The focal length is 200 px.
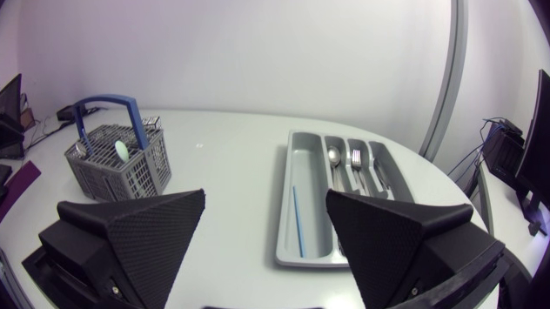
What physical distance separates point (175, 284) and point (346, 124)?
0.79 metres

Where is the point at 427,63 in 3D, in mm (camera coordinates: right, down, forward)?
(671, -379, 601)

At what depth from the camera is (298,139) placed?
528 mm

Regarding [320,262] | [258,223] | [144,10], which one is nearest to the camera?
[320,262]

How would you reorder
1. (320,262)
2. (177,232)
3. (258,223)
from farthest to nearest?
(258,223) > (320,262) > (177,232)

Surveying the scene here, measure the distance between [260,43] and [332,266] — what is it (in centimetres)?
69.1

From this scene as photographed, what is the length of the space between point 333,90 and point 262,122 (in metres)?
0.30

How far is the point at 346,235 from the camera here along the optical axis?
8.0 centimetres

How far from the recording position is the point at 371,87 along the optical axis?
0.69 meters

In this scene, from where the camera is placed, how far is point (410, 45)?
1.884ft

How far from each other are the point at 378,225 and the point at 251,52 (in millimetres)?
718

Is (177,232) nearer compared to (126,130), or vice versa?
(177,232)

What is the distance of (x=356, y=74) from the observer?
0.67m

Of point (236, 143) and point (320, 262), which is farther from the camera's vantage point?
point (236, 143)

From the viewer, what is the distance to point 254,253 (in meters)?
0.28

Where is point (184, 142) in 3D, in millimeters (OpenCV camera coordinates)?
(-268, -34, 548)

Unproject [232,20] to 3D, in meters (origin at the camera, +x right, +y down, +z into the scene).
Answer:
(-0.148, -0.479, 0.580)

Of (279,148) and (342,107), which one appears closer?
(279,148)

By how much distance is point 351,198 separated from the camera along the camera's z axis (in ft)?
0.25

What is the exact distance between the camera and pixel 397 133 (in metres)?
0.79

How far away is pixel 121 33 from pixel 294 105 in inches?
34.32

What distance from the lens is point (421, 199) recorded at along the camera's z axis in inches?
15.39

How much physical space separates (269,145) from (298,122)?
8.36 inches
